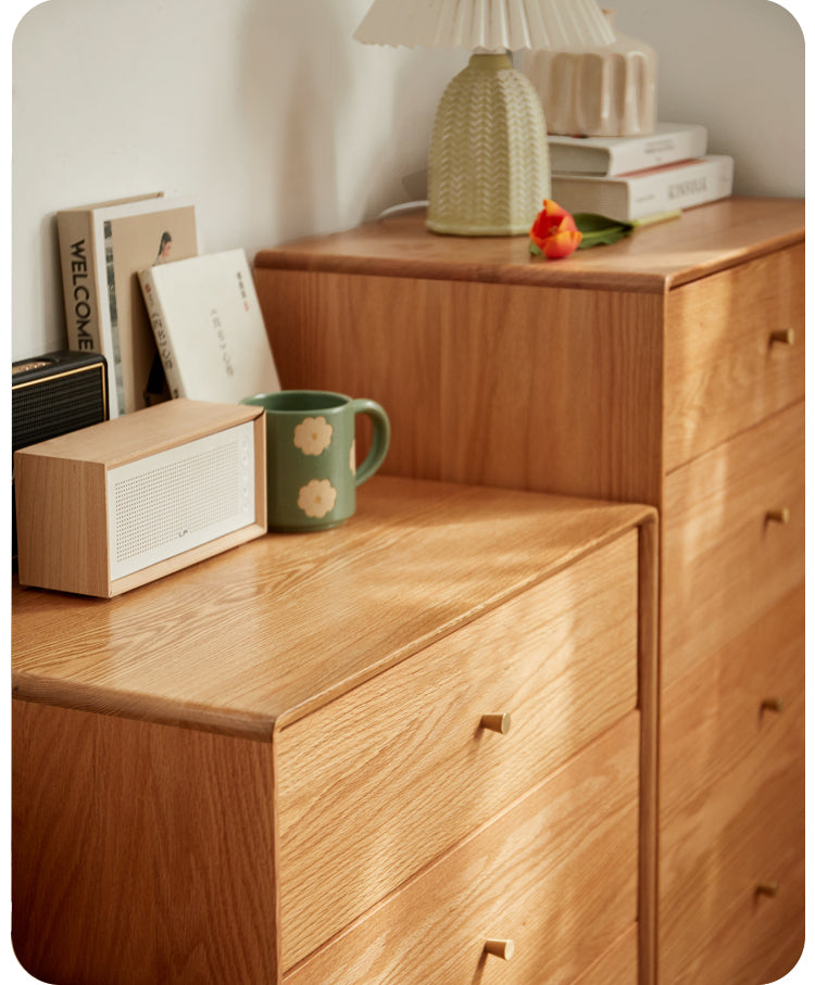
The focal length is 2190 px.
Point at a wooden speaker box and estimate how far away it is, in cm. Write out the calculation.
Pixel: (140, 495)
Edge pixels: (19, 541), (264, 450)
Span in pixels = sqrt((264 - 19)**2 + (541 - 450)**2) = 261 px
Actual span ~ 18.8 cm
Depth = focal length * actual span / span in pixels = 2190 * 18.8 / 261 = 157.7 cm
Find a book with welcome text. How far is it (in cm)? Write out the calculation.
Pixel: (117, 288)
Edge pixels: (111, 416), (126, 199)
Span in pixels = sqrt((126 - 111)**2 + (416 - 199)**2) = 218 px
Actual span ~ 17.1 cm
Depth = focal length * actual span / span in pixels = 2190 * 17.1 / 218 = 171.8 cm
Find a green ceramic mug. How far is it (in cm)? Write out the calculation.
Pixel: (316, 456)
Edge pixels: (303, 530), (327, 391)
Span in pixels = sqrt((327 - 303)**2 + (530 - 391)**2) = 141 px
Actual span ~ 10.9 cm
Depth = focal length * actual span / span in pixels = 2190 * 10.9 / 141 = 169.3 cm
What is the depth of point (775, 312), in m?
2.00
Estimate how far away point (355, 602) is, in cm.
154.9
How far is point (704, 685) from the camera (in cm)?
194.6
